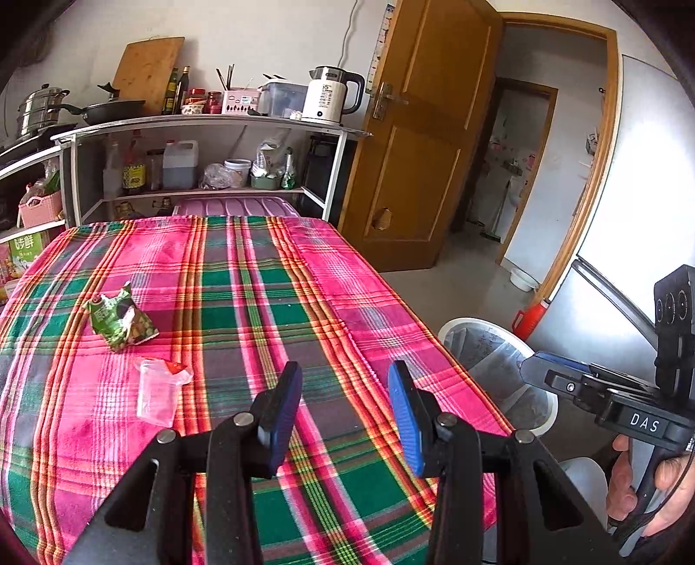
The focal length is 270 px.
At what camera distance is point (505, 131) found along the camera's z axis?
2.459 meters

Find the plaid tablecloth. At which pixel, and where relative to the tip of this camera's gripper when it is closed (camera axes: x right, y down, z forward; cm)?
(269,296), offset (-8.4, -3.8, 16.8)

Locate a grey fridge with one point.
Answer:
(634, 226)

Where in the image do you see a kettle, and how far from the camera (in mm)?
[332, 94], 733 mm

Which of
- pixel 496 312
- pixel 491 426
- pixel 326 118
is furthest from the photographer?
pixel 496 312

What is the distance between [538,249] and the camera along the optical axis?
6.316 ft

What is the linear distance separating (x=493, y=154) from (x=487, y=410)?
3.472 metres

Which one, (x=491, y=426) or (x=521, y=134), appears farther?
(x=521, y=134)

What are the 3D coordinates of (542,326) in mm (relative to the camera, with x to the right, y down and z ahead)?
(608, 84, 650)

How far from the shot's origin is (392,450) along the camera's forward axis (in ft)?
0.575

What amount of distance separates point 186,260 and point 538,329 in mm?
900

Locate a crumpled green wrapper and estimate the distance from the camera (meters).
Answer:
(120, 323), 0.186 meters

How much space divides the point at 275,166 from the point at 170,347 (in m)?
1.096

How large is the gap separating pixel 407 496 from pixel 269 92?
122.4 cm

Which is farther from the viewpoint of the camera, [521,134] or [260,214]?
[521,134]

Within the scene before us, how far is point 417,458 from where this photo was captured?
6.7 cm

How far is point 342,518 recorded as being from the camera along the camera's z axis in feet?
0.413

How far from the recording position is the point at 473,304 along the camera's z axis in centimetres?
150.5

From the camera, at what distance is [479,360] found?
45.8 centimetres

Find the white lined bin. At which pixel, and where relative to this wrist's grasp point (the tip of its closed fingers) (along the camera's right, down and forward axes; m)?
[539,404], offset (0.326, 0.141, 0.201)

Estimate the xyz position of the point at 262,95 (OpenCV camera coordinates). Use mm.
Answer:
(-323, -813, 804)

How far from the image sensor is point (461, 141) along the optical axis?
3.944 ft

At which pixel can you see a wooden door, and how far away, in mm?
[421,144], 1109 mm
